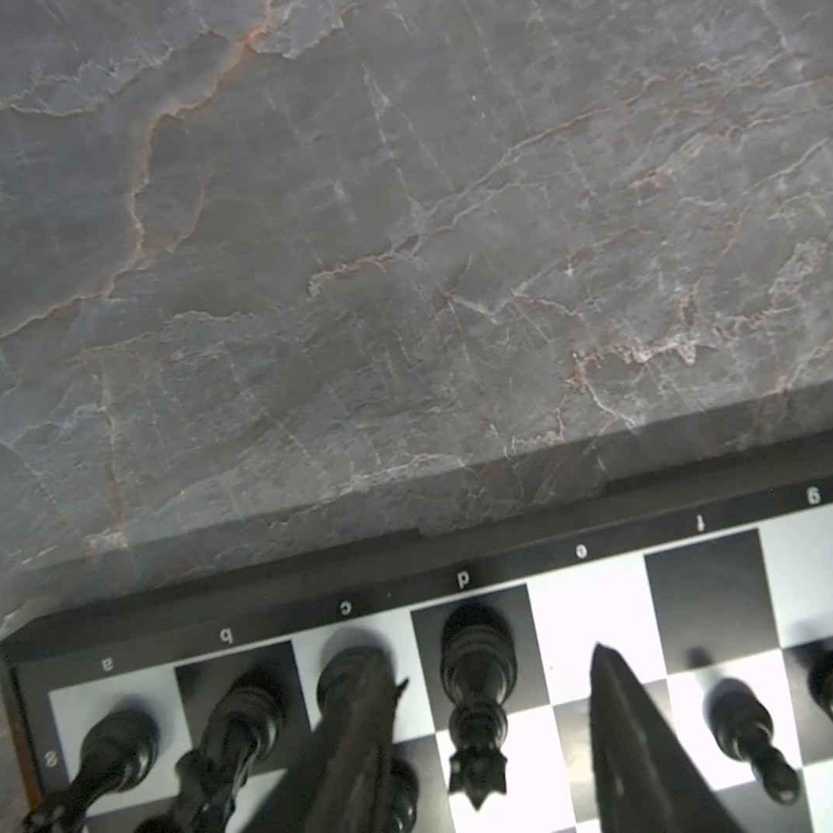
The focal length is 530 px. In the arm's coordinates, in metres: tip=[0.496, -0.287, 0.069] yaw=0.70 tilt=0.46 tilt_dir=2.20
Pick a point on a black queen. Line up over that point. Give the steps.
Black queen: at (477, 654)
Spot straight below the gripper: (483, 579)
Offset right in the image ≈ -0.002 m
Offset up in the image ≈ -0.015 m
Image right, in the arm's axes = (cos(yaw), sin(yaw)) = (cos(0.70), sin(0.70)) = (0.765, 0.644)
Image up, in the arm's axes = (-sin(yaw), cos(yaw)) = (-0.644, 0.765)
Move = offset right × image right + offset up × image up = -0.002 × (0.765, 0.644) + (-0.015) × (-0.644, 0.765) = (0.008, -0.013) m
Goal = tip + move = (0.496, -0.287) + (0.008, -0.013) = (0.504, -0.300) m
Distance to move = √(0.008² + (-0.013)²) = 0.015 m
Lined up before the move (within 0.02 m)? 0.015 < 0.02, so yes
